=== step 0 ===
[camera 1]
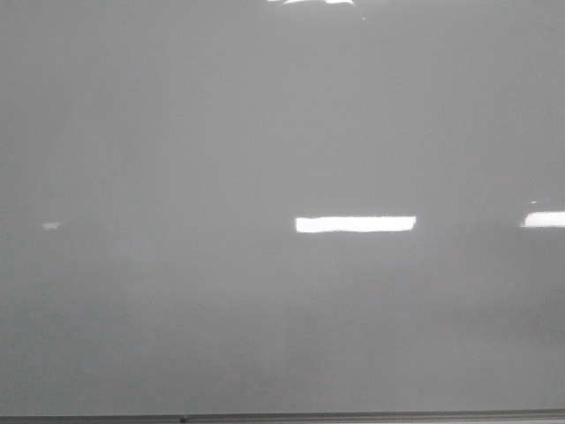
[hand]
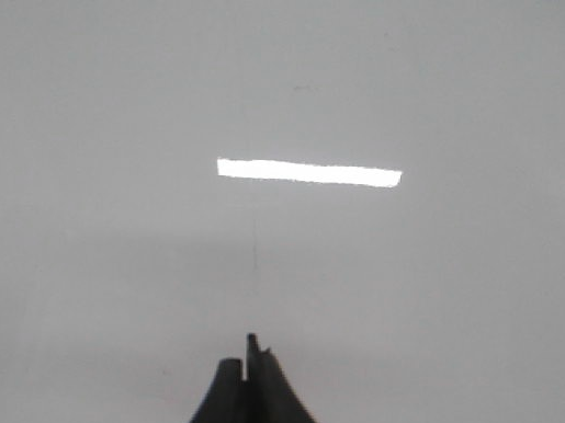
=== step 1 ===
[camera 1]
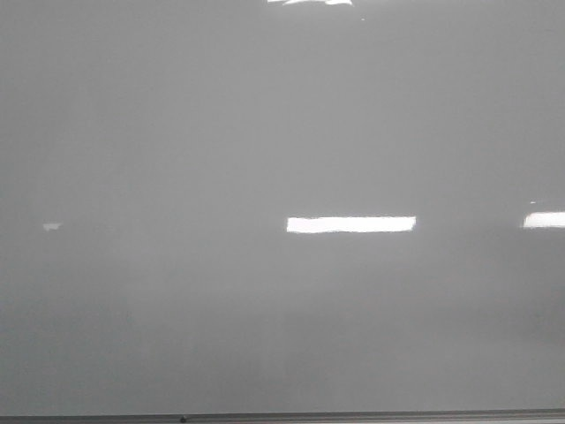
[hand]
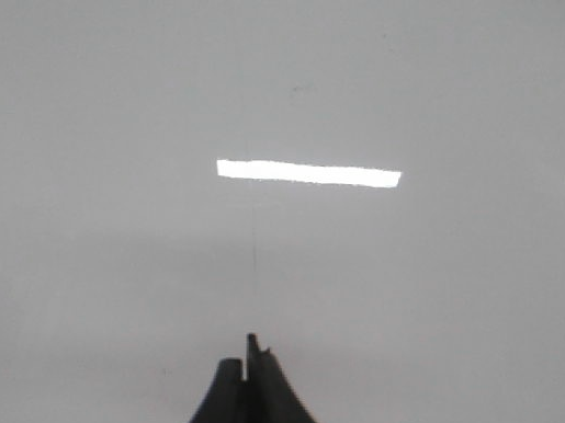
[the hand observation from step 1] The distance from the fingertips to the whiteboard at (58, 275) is 22.5 cm.
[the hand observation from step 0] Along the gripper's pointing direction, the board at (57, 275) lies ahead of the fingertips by 18.8 cm.
